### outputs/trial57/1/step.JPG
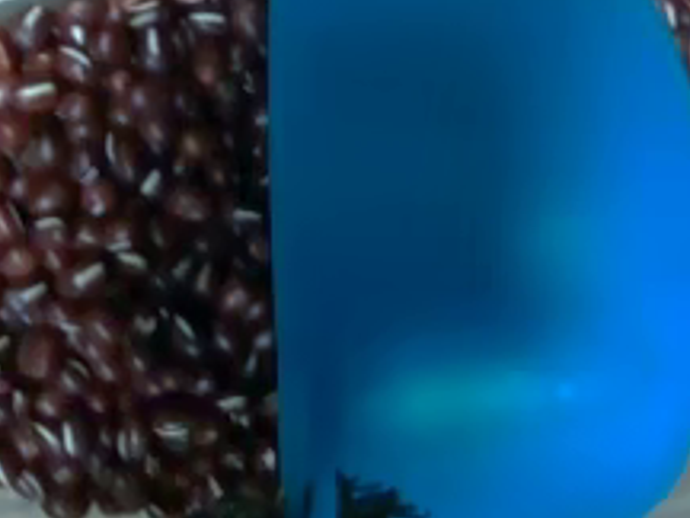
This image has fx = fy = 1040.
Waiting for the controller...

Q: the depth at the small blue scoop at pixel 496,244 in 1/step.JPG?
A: ~114 millimetres
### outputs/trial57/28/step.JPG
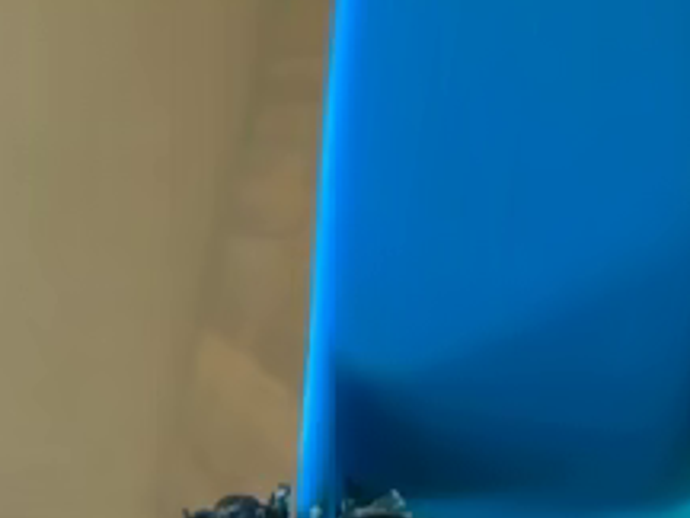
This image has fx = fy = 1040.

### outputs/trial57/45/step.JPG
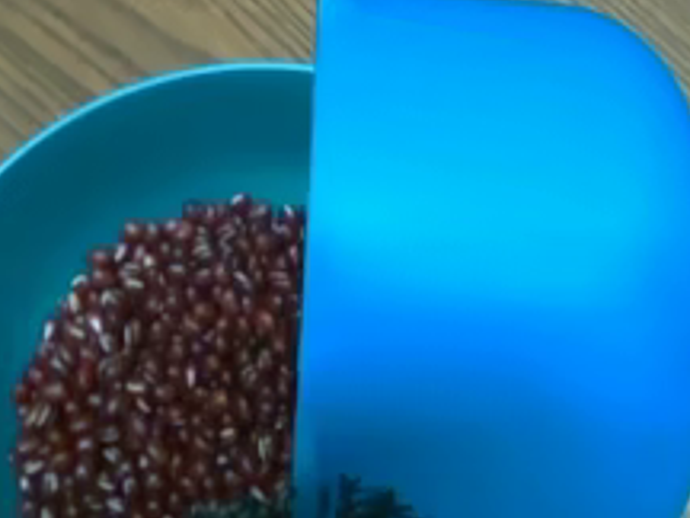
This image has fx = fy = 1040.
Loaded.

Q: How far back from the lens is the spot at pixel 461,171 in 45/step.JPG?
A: ~101 millimetres
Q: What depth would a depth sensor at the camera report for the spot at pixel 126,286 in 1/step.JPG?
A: ~160 millimetres
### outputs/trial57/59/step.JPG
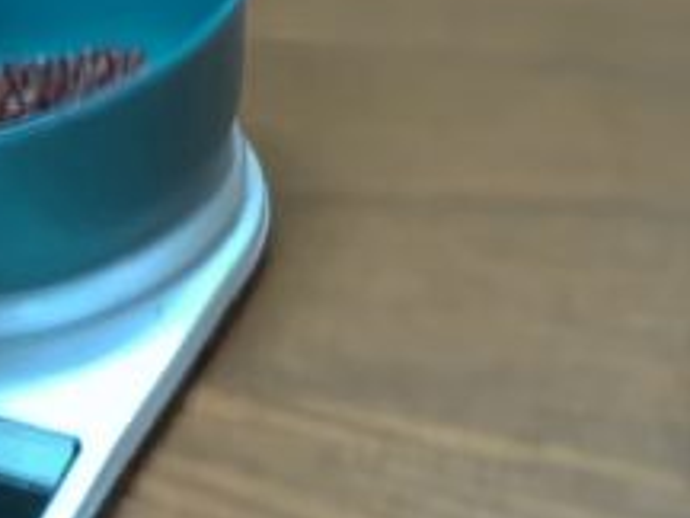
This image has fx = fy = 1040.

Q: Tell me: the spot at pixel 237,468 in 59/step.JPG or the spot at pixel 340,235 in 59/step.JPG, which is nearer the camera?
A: the spot at pixel 237,468 in 59/step.JPG
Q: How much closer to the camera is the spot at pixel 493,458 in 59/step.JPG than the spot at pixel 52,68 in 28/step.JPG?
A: 689 millimetres
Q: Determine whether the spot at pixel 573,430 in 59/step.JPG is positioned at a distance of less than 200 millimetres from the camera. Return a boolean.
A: false
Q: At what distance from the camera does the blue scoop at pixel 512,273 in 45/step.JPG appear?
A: ~100 millimetres
